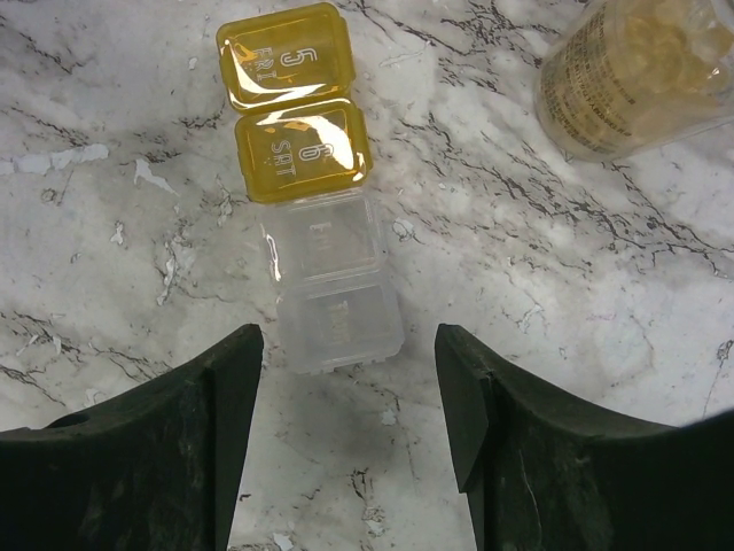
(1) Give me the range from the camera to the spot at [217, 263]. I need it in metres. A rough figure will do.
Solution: 0.17 metres.
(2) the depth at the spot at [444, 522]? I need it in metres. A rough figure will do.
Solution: 0.18 metres.
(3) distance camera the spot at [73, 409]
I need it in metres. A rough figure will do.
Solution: 0.18 metres.
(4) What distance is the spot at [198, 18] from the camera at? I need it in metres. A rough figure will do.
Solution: 0.16 metres.
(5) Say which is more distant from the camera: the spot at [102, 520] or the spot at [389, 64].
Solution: The spot at [389, 64].
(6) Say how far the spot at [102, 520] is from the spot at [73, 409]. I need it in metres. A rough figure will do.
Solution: 0.14 metres.
